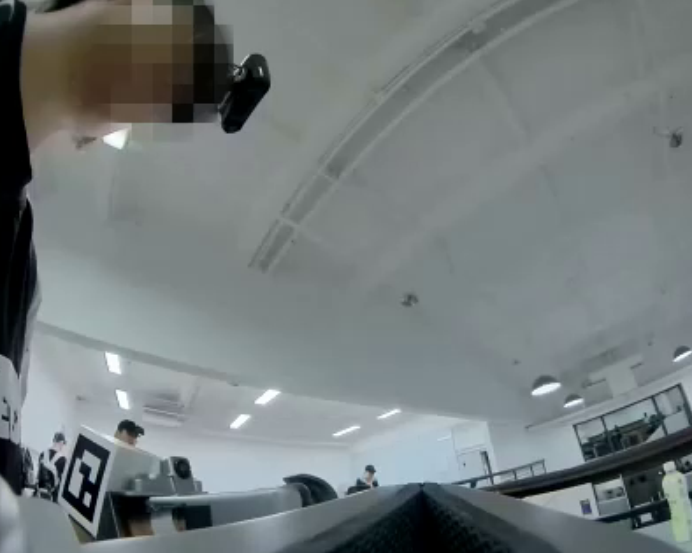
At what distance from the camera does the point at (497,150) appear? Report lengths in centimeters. Looks like 231.8 cm.
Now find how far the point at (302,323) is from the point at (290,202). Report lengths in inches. Somewhere around 52.8 in.
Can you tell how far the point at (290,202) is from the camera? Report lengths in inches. 103.5 in.
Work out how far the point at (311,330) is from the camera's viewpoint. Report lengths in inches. 125.3 in from the camera.
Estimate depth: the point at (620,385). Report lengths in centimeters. The camera is 367.0 cm from the point at (620,385).
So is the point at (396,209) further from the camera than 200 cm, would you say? yes
